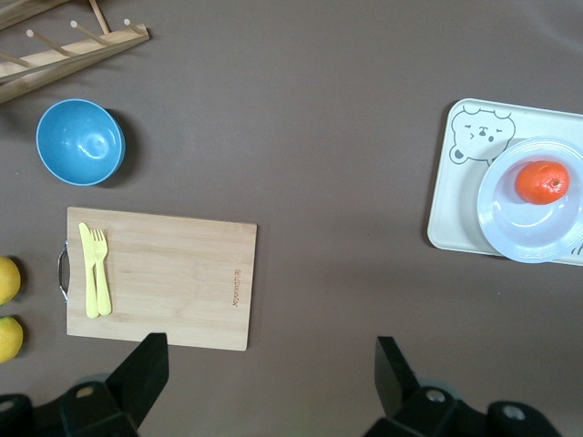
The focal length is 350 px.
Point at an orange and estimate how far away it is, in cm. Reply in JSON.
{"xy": [542, 182], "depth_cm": 56.9}
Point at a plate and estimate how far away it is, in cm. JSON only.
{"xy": [497, 215], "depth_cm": 63.5}
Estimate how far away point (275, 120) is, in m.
0.605
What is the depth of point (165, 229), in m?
0.616
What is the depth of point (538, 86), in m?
0.608
